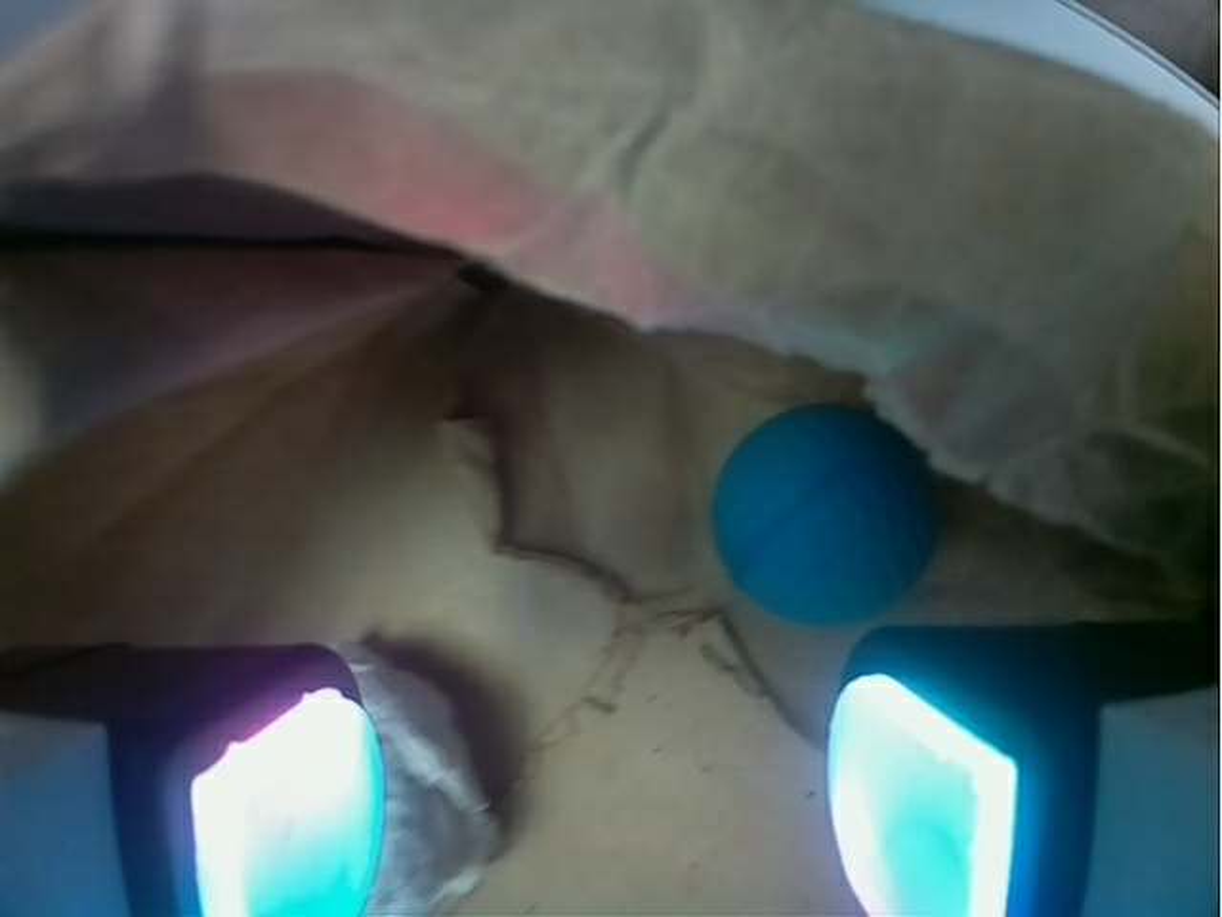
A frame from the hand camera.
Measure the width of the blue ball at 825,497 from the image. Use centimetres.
approx. 3.7 cm
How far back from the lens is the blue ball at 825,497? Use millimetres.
approx. 103 mm
